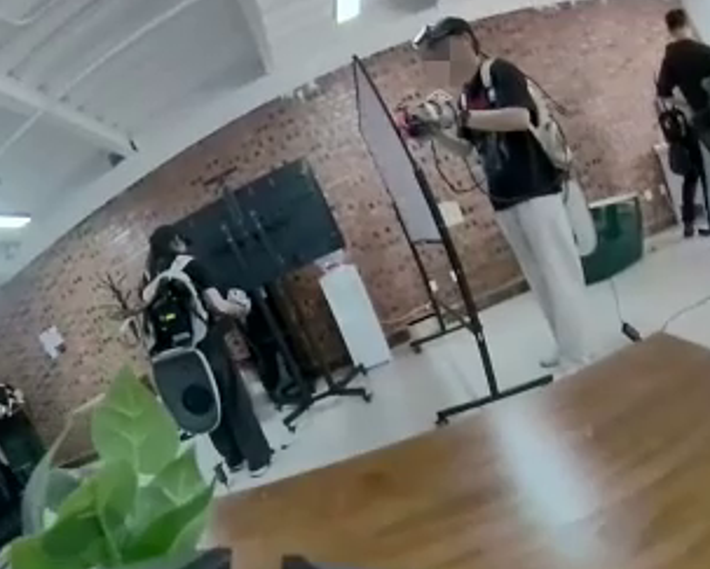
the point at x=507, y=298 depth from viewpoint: 11ft
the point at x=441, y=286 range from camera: 11ft
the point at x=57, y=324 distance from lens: 10ft
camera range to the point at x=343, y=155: 11ft
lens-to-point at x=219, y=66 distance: 10ft
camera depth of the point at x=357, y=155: 11ft
